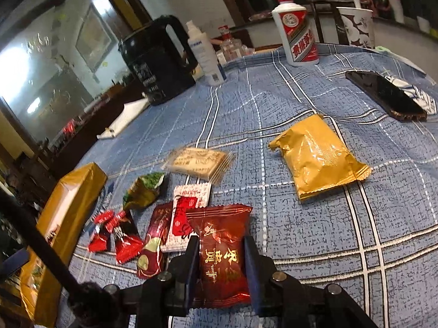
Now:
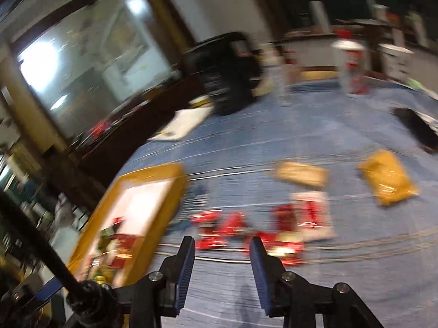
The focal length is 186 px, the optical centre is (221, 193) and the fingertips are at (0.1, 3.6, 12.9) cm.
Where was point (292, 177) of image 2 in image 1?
[182, 167]
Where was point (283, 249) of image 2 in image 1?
[145, 259]
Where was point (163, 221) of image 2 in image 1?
[76, 223]
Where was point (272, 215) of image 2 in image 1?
[152, 215]
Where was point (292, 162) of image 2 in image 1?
[191, 148]
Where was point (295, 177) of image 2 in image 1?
[185, 166]
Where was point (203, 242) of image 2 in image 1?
[94, 244]
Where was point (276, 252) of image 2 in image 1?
[141, 263]
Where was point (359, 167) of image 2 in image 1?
[274, 143]
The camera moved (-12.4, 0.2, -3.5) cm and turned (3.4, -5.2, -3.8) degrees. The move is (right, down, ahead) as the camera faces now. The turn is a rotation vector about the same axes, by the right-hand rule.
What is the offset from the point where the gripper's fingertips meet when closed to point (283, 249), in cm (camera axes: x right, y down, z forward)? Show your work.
In image 1: (145, 259)
Lens distortion: too large to triangulate
Estimated depth ≈ 18.5 cm
Right of the camera ≈ 6.6 cm
Down from the camera ≈ 6.0 cm
Offset = (right, down, depth) - fingertips = (6.6, 6.0, 18.5) - (0.1, 3.6, 12.9) = (6.5, 2.4, 5.6) cm
Between the fingers? no
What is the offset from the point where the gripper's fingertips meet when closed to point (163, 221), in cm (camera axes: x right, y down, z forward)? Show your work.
In image 1: (76, 223)
Lens distortion: too large to triangulate
Estimated depth ≈ 27.4 cm
Right of the camera ≈ -9.0 cm
Down from the camera ≈ 4.5 cm
Offset = (right, down, depth) - fingertips = (-9.0, 4.5, 27.4) - (0.1, 3.6, 12.9) = (-9.1, 0.9, 14.5) cm
Between the fingers? no
